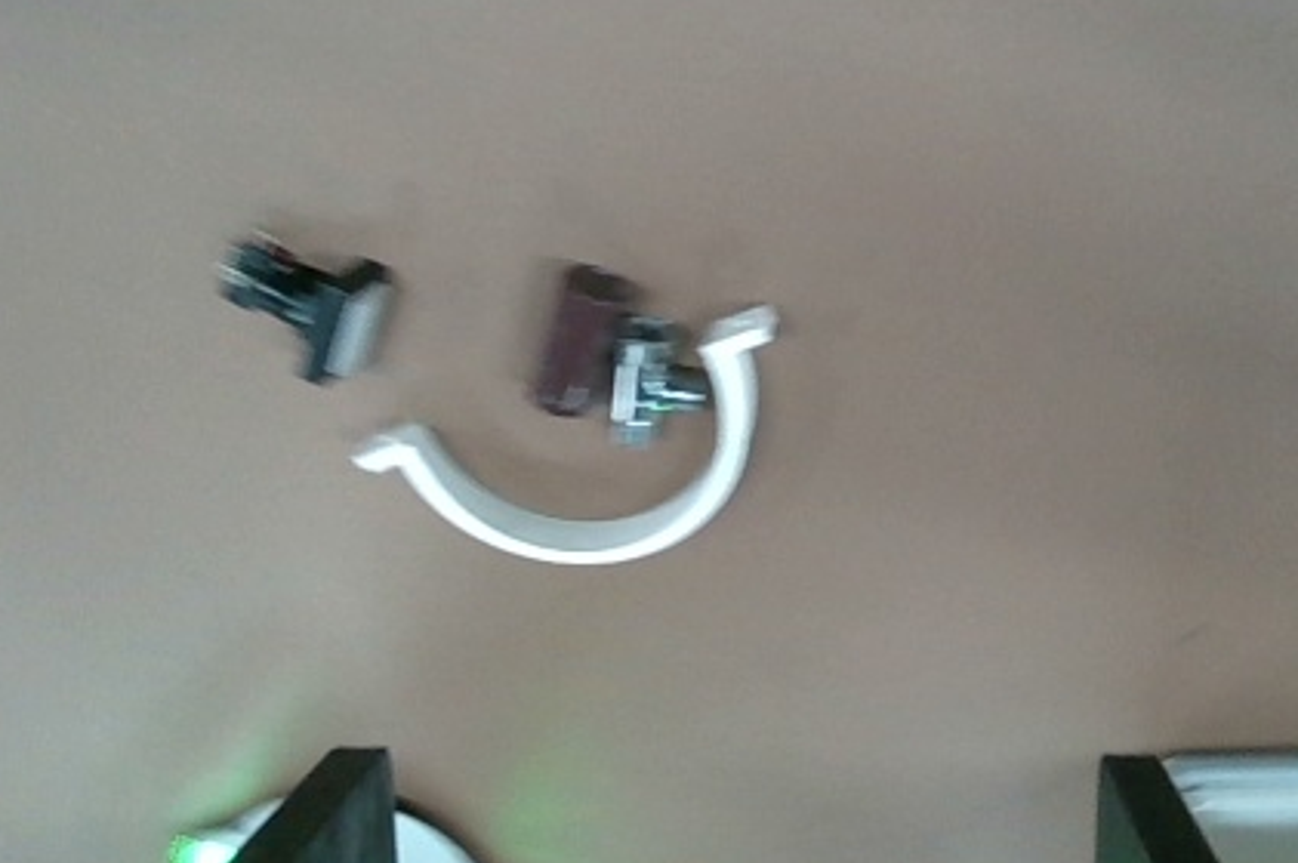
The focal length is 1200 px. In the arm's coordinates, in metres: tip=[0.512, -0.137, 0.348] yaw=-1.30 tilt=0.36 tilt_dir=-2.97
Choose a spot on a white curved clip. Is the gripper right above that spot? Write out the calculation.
White curved clip: at (411, 448)
Going straight down, the gripper lands at: (823, 143)
Offset right in the picture ≈ -0.189 m
Offset up in the picture ≈ -0.136 m
Picture right, in the arm's axes = (cos(yaw), sin(yaw)) = (cos(-1.30), sin(-1.30)) = (0.267, -0.964)
Picture up, in the arm's axes = (-sin(yaw), cos(yaw)) = (0.964, 0.267)
Move = offset right × picture right + offset up × picture up = -0.189 × (0.267, -0.964) + (-0.136) × (0.964, 0.267) = (-0.182, 0.146) m
New position = tip + move = (0.512, -0.137) + (-0.182, 0.146) = (0.330, 0.009) m
Length of the move = √((-0.182)² + 0.146²) = 0.233 m
Lined up (within 0.02 m)? 0.233 ≥ 0.02, so no
